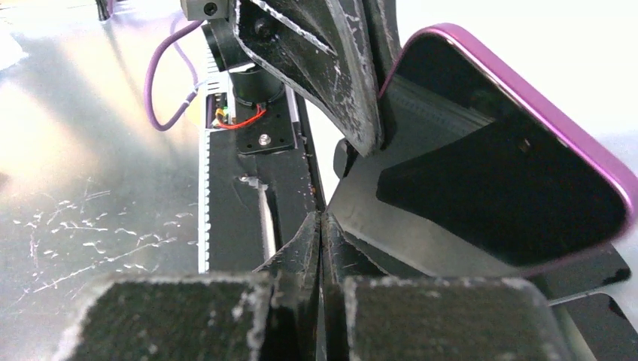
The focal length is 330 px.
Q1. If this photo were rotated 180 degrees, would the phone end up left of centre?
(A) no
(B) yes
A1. (B)

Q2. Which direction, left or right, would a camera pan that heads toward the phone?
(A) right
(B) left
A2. (A)

